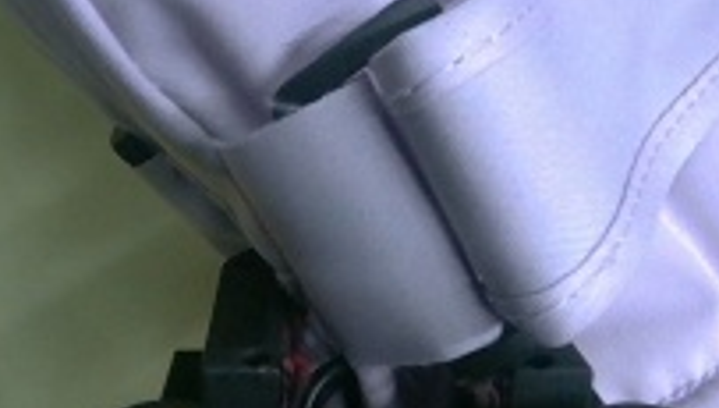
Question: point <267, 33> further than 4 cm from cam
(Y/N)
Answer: Y

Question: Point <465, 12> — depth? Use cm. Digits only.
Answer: 7.3

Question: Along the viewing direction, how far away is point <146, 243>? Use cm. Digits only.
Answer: 18.9

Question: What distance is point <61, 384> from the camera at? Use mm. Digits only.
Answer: 172

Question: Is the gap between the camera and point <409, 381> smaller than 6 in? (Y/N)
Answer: Y

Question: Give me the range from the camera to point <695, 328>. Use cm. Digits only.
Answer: 9.9

